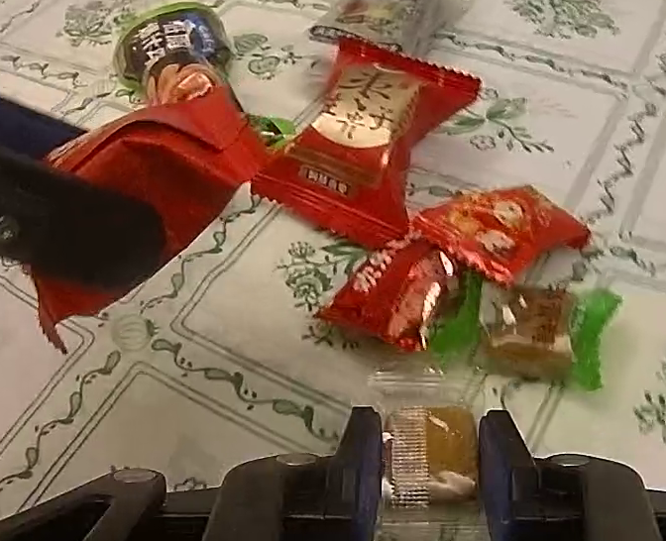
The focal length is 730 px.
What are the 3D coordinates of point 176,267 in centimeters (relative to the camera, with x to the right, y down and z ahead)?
(-4.6, -0.1, 21.6)

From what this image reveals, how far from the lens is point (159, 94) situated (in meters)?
0.244

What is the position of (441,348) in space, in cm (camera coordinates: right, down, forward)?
(2.6, 1.9, 17.7)

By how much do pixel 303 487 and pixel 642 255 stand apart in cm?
14.2

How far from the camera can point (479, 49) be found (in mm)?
278

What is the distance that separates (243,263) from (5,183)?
0.112m

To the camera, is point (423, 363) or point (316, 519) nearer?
point (316, 519)

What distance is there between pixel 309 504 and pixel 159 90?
18.7 cm

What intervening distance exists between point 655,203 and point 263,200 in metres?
0.122

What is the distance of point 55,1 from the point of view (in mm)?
348

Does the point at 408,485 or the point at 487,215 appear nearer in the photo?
the point at 408,485

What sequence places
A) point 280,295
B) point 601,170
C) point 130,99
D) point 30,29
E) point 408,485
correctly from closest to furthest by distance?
1. point 408,485
2. point 280,295
3. point 601,170
4. point 130,99
5. point 30,29

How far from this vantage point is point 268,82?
27.5cm

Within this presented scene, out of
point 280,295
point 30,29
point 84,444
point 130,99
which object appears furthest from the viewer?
point 30,29

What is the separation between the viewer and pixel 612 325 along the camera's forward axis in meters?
0.184

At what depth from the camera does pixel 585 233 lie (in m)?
0.198

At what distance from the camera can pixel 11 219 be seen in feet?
0.352

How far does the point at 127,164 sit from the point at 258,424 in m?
0.073

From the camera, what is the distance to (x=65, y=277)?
0.414 ft

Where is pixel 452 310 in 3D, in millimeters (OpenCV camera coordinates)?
(29, 10, 177)

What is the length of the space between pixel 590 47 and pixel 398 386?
174mm

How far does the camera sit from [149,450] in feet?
0.577

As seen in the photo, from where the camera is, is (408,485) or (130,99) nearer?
(408,485)
